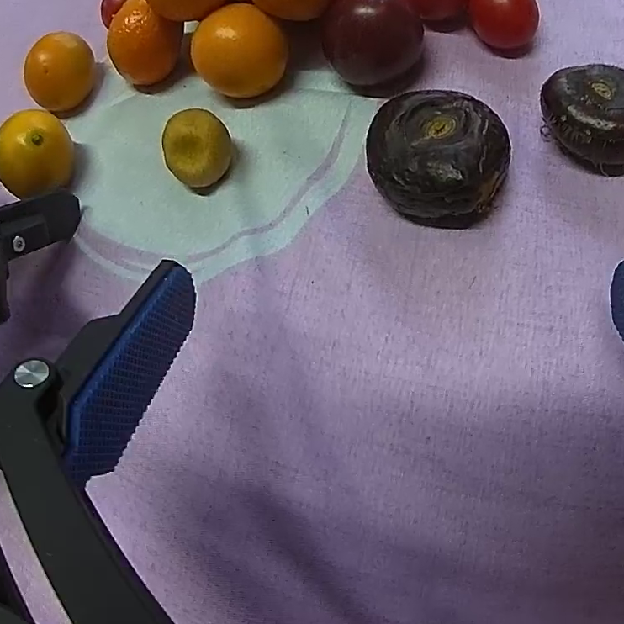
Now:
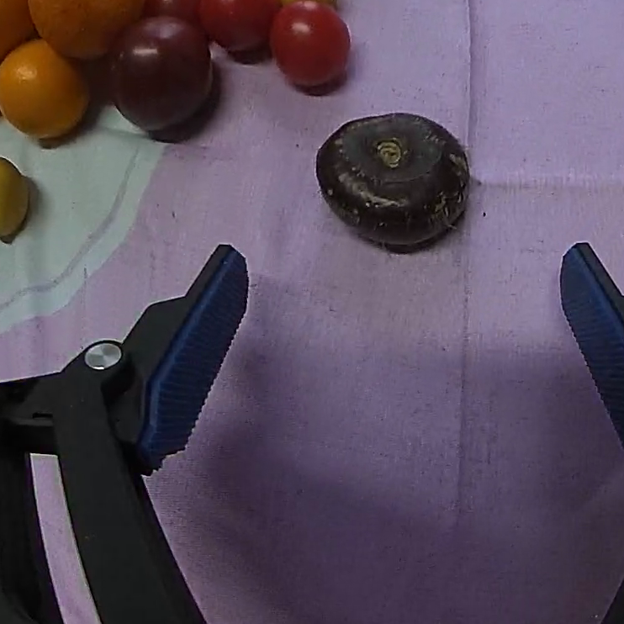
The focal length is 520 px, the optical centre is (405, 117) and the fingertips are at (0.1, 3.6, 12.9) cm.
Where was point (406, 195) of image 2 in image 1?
out of view
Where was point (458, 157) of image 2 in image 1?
out of view
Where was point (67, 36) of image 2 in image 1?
out of view
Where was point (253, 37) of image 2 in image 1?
[453, 7]
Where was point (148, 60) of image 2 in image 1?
[372, 18]
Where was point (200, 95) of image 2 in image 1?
[416, 53]
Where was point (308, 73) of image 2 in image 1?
[507, 37]
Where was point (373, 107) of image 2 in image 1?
[567, 63]
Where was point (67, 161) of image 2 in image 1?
[268, 117]
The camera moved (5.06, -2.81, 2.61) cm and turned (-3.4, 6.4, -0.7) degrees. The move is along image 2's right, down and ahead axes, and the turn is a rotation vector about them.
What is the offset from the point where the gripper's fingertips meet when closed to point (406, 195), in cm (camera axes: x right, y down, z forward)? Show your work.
Same point in image 1: out of view, so can't triangulate
Depth ≈ 13.2 cm
Right of the camera = (x - centre x) × depth / focal length = (406 - 405) × 13.2 / 520 = 0.0 cm
Down from the camera = (y - centre y) × depth / focal length = (195 - 117) × 13.2 / 520 = 2.0 cm
From the fingertips = (right, down, depth) - fingertips = (0.0, 2.0, 13.2) - (0.1, 3.6, 12.9) = (-0.1, -1.6, 0.3) cm
Is that point where the fingertips would close? maybe
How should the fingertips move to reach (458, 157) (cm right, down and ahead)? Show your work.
Same point in image 1: out of view, so can't triangulate
Depth ≈ 14.3 cm
Right of the camera = (x - centre x) × depth / focal length = (458 - 405) × 14.3 / 520 = 1.5 cm
Down from the camera = (y - centre y) × depth / focal length = (157 - 117) × 14.3 / 520 = 1.1 cm
From the fingertips = (right, down, depth) - fingertips = (1.5, 1.1, 14.3) - (0.1, 3.6, 12.9) = (1.4, -2.5, 1.4) cm
Is that point where the fingertips would close? no
